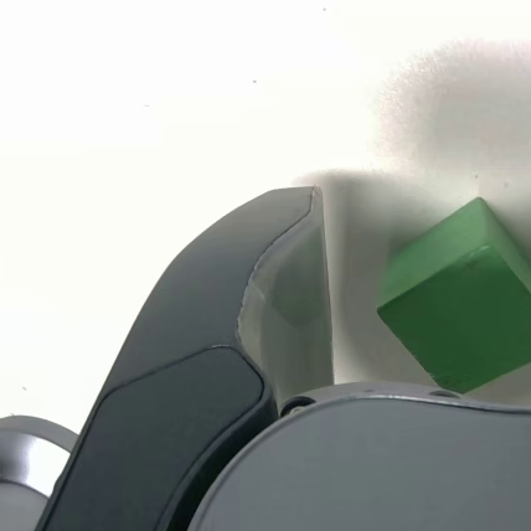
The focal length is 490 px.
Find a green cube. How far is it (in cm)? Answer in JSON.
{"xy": [464, 300], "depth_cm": 13.8}
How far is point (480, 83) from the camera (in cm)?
15.1
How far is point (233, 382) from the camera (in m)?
0.070
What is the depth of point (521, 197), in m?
0.162
